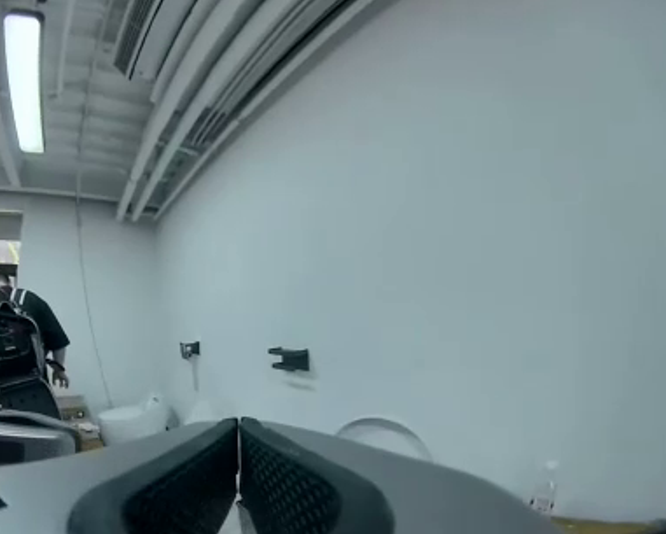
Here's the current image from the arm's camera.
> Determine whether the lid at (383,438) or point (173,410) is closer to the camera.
lid at (383,438)
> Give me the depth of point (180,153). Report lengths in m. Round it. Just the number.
2.0
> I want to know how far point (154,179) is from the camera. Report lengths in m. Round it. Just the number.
1.8
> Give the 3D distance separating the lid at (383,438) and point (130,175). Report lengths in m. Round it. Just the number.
2.4
